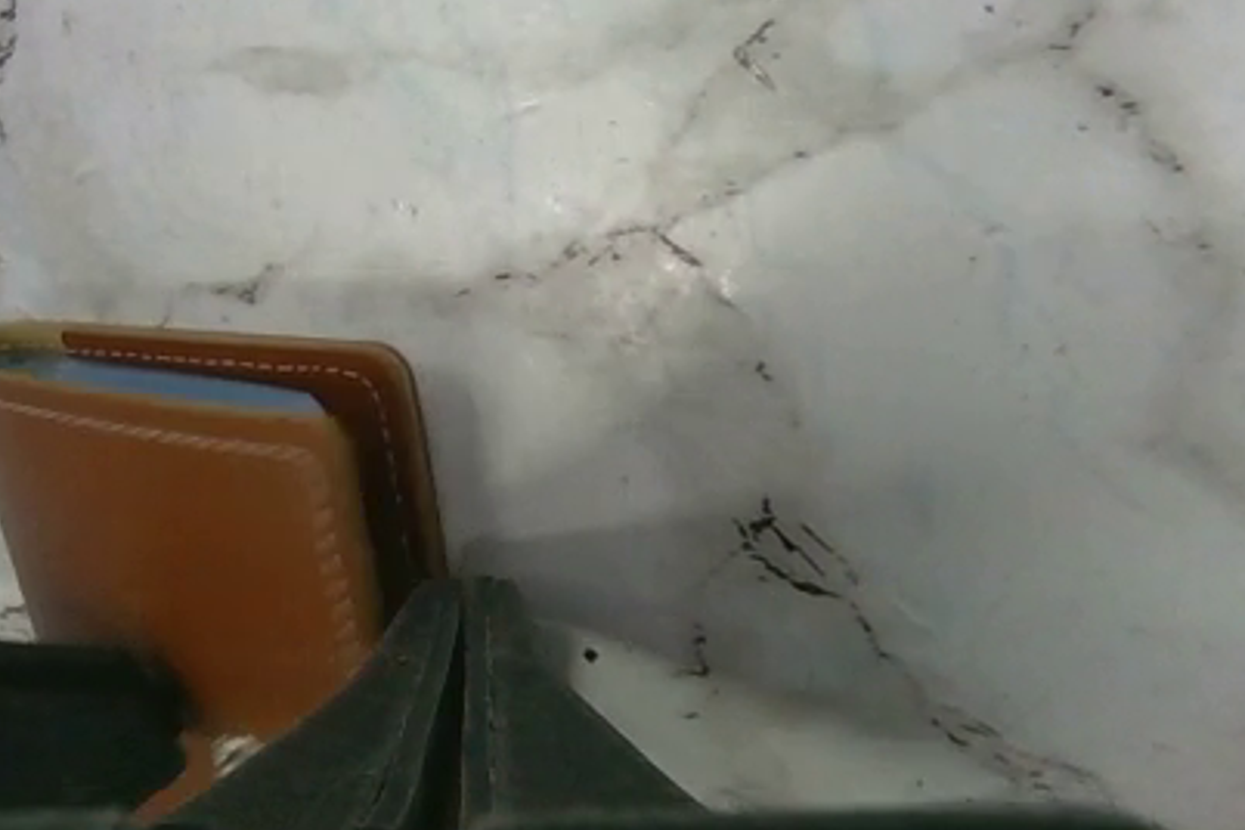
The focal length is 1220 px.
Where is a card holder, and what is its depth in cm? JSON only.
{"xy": [215, 503], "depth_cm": 14.2}
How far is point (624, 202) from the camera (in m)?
0.12
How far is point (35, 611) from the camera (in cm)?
17.6
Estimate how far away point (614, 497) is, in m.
0.14
